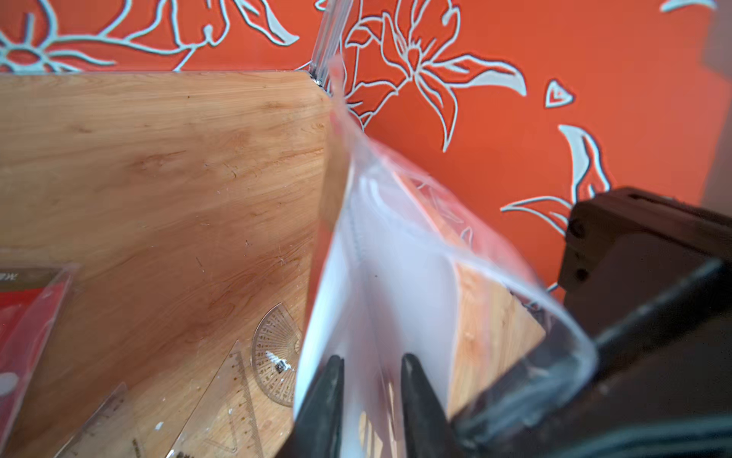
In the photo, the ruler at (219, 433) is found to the left of the gripper.
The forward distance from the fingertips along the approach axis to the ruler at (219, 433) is 0.050 m.
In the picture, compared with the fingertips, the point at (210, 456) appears lower.
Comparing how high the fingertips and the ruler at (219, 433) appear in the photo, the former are higher.
